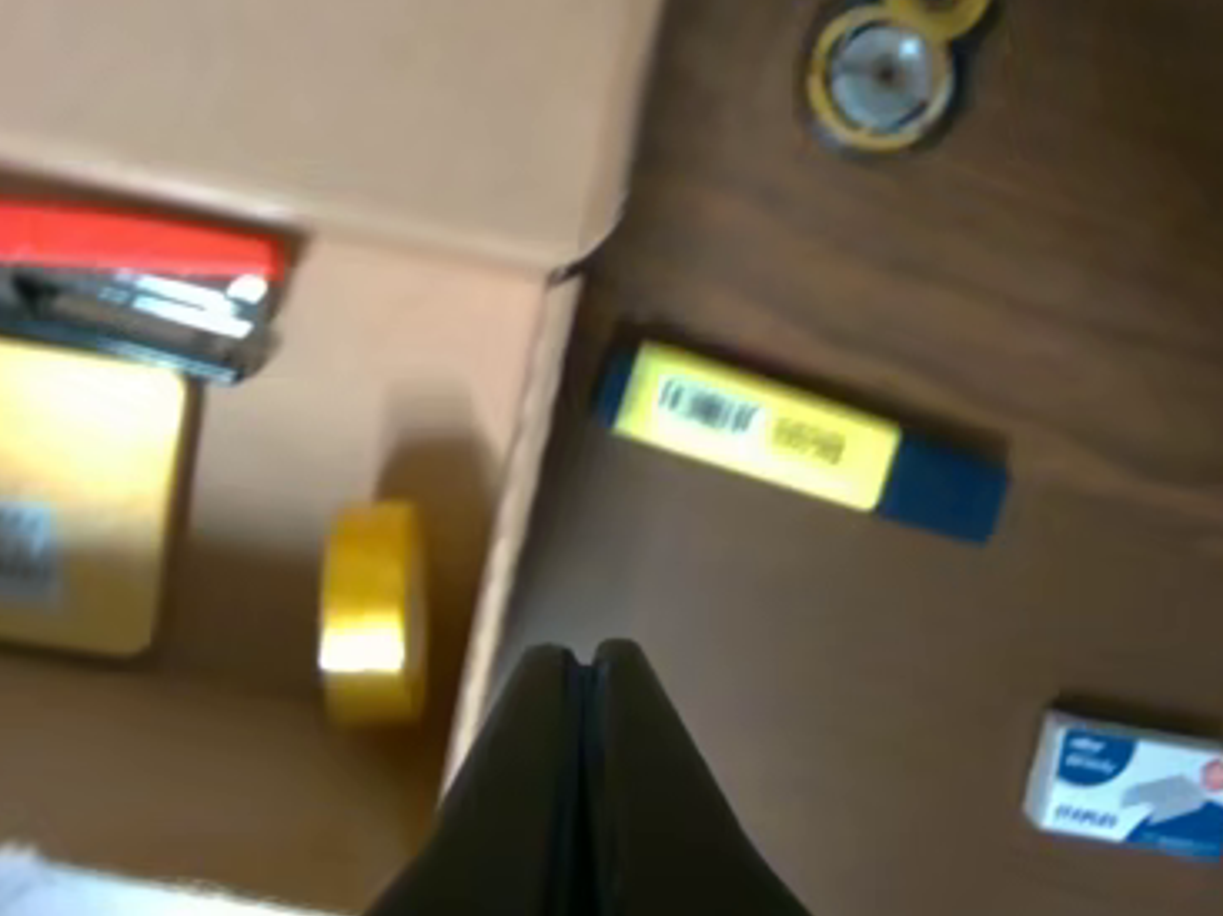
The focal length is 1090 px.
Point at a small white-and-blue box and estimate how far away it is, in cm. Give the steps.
Pixel: (1131, 787)
Opposite edges: (1123, 842), (1144, 730)
Apparent span = √((1144 - 1123)² + (842 - 730)²) = 114 px
Actual span ≈ 3.2 cm
Depth = focal length · actual span / apparent span = 1090 · 3.2 / 114 = 30.6 cm
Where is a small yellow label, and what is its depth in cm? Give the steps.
Pixel: (706, 412)
Opposite edges: (629, 385), (885, 470)
Apparent span = √((885 - 629)² + (470 - 385)²) = 270 px
Actual span ≈ 7.4 cm
Depth = focal length · actual span / apparent span = 1090 · 7.4 / 270 = 29.9 cm
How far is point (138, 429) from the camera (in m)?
0.294
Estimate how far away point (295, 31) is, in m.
0.209
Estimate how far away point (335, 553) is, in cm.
26.6
